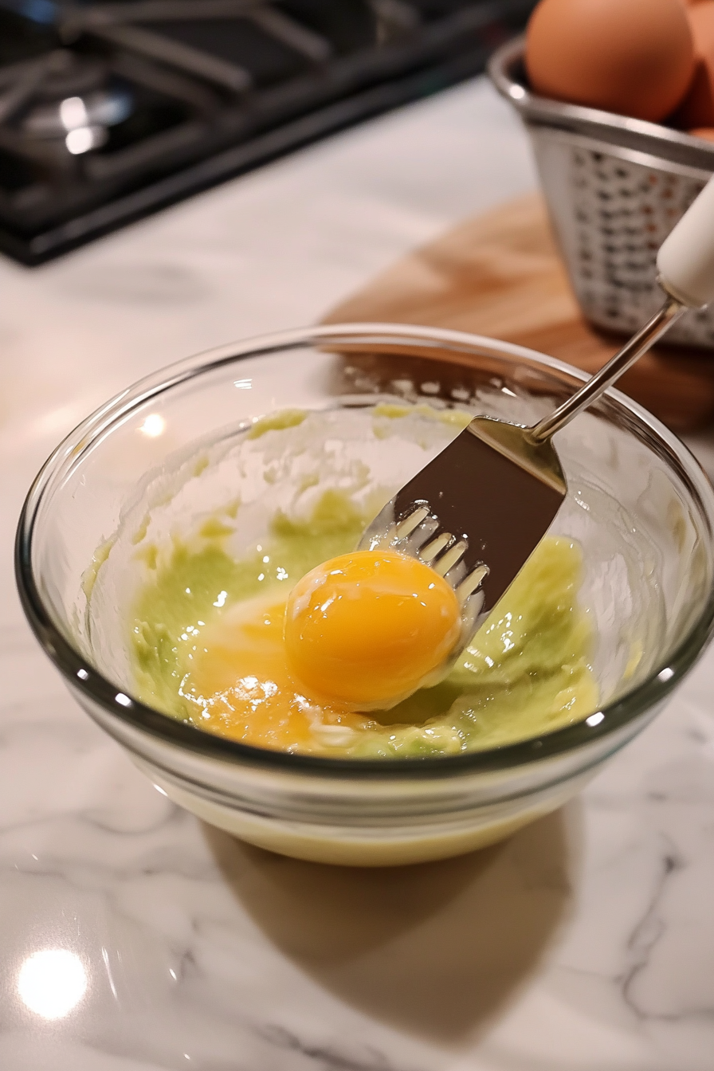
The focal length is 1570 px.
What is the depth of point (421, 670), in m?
0.371
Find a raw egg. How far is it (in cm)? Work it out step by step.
Pixel: (370, 628)
Endpoints: (284, 649), (456, 604)
Apparent size = sqrt((456 - 284)**2 + (649 - 604)**2) = 178 px
Physical size ~ 4.2 cm
Distance from the camera = focal length * physical size / apparent size = 1570 * 4.2 / 178 = 37.0 cm
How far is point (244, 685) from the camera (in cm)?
38.5
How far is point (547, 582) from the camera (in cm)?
40.3
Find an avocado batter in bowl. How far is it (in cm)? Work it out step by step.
Pixel: (293, 535)
Endpoints: (120, 535), (592, 674)
Apparent size = sqrt((592 - 120)**2 + (674 - 535)**2) = 492 px
Physical size ~ 12.6 cm
Distance from the camera = focal length * physical size / apparent size = 1570 * 12.6 / 492 = 40.2 cm
